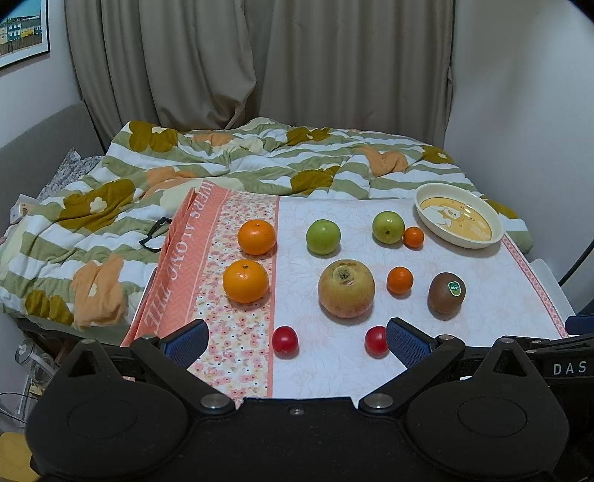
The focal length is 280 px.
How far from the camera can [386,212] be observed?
429mm

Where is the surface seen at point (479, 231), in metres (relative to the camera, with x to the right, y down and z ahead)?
(0.365, -0.054, 0.469)

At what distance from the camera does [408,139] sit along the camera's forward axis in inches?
51.09

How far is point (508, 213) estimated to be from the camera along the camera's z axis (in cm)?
67.1

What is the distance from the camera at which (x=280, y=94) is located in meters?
1.35

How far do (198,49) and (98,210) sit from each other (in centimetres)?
94.0

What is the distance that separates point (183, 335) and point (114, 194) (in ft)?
3.33

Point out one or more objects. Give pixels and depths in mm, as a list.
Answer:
- green-striped flowered quilt (186, 174): 955 mm
- large yellow-red apple (346, 288): 313 mm

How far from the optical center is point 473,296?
1.191ft

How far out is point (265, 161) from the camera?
1.01 meters

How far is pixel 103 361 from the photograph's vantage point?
70 mm

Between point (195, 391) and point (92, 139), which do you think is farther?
point (92, 139)

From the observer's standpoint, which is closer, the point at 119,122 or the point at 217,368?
the point at 217,368

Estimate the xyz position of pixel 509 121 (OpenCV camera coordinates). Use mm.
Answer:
(905, -586, 809)

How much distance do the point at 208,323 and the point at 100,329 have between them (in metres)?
0.51

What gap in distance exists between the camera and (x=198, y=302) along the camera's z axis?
361 mm

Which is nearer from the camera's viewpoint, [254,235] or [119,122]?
[254,235]

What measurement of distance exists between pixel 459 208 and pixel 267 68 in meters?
1.24
